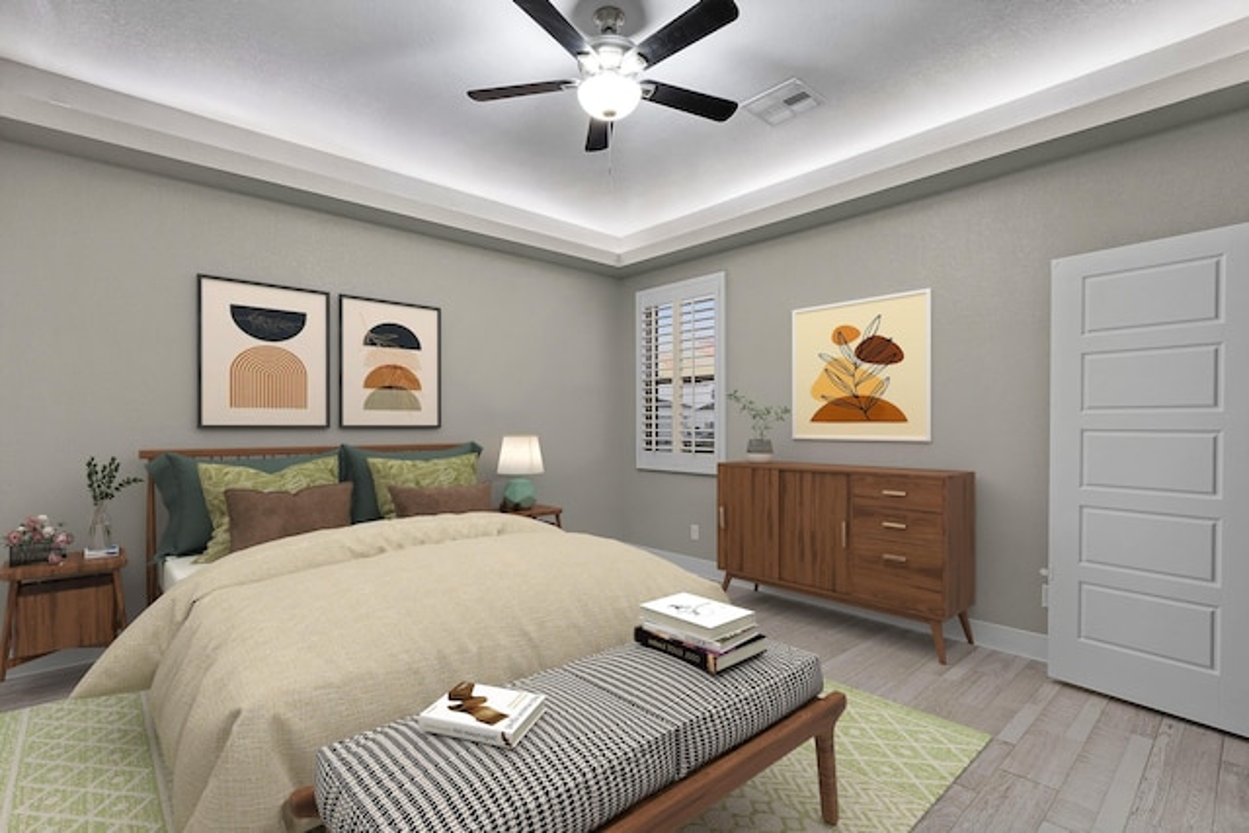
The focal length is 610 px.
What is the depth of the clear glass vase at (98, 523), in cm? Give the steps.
Edges: (106, 501), (98, 551)
Actual size: about 23.3 cm
Size in the image = sqrt((106 - 98)^2 + (551 - 501)^2) = 51 px
Depth = focal length * actual size / size in the image = 610 * 23.3 / 51 = 278.7 cm
